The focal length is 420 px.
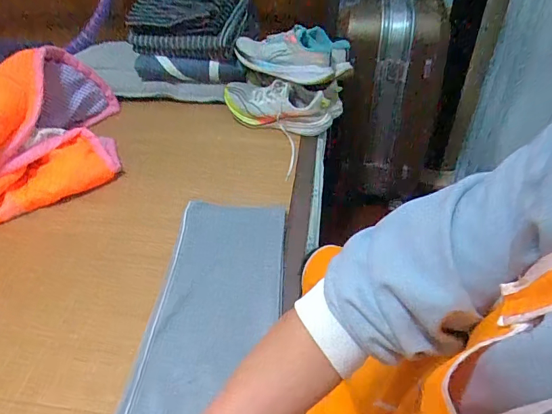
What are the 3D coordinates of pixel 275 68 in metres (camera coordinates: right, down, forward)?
(-0.001, -0.325, 0.980)

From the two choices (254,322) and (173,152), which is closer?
(254,322)

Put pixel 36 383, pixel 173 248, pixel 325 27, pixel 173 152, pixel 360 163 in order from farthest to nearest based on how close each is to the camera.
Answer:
pixel 360 163 > pixel 173 152 > pixel 325 27 > pixel 173 248 > pixel 36 383

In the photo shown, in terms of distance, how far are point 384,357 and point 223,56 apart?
952 millimetres

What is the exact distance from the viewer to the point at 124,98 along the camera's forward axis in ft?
3.600

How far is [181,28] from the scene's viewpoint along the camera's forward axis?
1003 millimetres

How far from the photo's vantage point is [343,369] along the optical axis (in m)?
0.315

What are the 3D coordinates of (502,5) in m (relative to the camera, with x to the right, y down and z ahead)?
(0.583, -0.519, 1.077)

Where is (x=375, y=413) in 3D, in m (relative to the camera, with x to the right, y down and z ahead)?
(0.118, 0.245, 0.494)

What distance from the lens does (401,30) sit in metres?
0.979

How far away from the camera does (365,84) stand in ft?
3.412

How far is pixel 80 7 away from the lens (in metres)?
1.117

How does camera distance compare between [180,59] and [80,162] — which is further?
[180,59]

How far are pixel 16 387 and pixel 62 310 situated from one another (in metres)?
0.142

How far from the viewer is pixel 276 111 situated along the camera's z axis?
38.52 inches

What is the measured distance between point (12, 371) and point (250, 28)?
84.6 centimetres

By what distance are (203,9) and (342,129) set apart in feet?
1.409

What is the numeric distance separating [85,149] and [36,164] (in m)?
0.103

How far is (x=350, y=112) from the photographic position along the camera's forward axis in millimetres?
1033

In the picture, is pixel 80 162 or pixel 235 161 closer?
pixel 80 162

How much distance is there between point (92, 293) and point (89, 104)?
53.3 cm

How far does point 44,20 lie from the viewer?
3.918 ft

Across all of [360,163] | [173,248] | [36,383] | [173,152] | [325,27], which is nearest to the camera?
[36,383]
